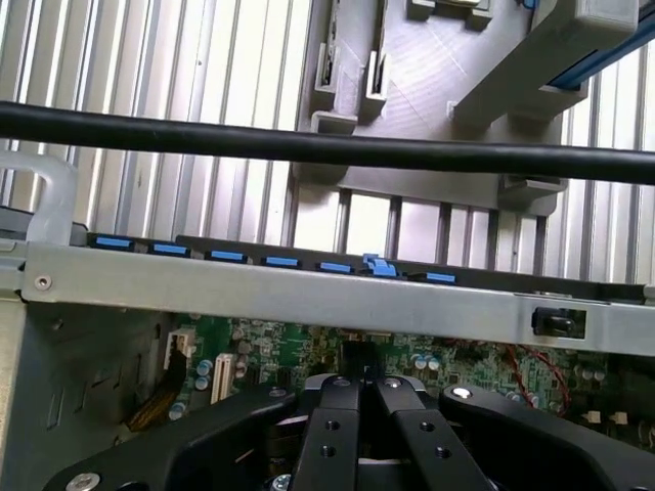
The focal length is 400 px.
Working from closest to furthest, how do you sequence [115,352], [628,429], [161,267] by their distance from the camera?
[161,267]
[115,352]
[628,429]

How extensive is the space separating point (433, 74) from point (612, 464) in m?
0.297

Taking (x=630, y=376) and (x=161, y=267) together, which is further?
(x=630, y=376)

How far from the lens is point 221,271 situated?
0.124 meters

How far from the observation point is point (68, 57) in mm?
292

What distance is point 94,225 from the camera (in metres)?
0.287

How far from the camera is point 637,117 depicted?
13.23 inches

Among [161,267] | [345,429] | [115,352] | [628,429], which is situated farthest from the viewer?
[628,429]

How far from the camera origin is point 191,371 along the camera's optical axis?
0.268 metres

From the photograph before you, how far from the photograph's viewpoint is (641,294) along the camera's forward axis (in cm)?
26.5

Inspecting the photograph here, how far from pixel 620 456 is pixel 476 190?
0.256 metres

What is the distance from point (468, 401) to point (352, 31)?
29.0cm

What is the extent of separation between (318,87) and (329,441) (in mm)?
248

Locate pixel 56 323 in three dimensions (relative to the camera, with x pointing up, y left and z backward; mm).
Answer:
(-25, 94, -138)

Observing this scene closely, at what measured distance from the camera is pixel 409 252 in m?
0.307

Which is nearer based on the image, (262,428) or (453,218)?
(262,428)

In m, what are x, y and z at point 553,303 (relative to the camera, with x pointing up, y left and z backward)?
(-0.018, -0.077, -0.137)

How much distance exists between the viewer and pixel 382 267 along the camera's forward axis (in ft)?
0.530

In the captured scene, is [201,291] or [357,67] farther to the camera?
[357,67]

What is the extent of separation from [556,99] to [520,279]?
0.133m

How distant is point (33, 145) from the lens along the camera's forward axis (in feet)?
0.941

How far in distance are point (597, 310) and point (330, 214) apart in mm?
195

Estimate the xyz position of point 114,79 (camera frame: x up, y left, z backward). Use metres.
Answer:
(0.126, 0.157, -0.294)
